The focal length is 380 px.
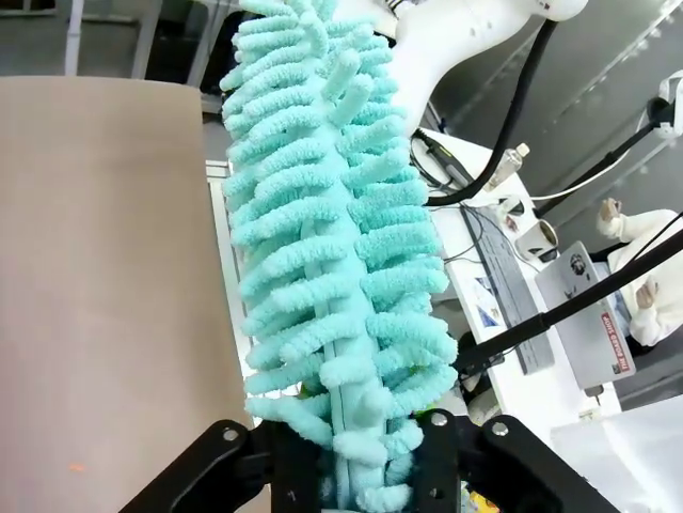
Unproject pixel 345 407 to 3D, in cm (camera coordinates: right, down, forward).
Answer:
(-0.1, 3.4, 9.6)

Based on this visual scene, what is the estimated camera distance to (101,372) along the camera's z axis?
394 mm

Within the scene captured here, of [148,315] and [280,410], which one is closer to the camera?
[280,410]

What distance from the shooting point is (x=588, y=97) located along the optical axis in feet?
5.158

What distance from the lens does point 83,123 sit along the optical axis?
0.563 metres

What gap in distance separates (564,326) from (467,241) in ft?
1.106

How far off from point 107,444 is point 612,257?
5.140ft

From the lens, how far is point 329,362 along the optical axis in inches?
3.73

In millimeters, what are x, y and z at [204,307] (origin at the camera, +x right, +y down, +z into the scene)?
(-203, 42, 513)

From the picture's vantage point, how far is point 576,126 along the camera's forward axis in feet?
5.475

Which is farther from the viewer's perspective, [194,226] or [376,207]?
[194,226]

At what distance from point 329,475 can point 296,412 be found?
20mm

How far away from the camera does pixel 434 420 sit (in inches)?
4.12

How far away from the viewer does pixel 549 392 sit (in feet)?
2.446

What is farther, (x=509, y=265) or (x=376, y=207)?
(x=509, y=265)

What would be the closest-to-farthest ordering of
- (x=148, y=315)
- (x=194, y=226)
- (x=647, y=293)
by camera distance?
1. (x=148, y=315)
2. (x=194, y=226)
3. (x=647, y=293)

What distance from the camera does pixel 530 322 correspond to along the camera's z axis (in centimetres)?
40.1

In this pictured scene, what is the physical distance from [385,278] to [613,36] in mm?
2193

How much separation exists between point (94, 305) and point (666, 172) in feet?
7.095

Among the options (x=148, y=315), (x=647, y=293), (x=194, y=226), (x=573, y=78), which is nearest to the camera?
(x=148, y=315)

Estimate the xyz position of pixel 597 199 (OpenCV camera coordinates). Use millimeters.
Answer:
(1284, -402, 1687)

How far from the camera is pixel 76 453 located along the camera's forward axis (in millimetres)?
326

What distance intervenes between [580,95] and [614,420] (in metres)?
1.761
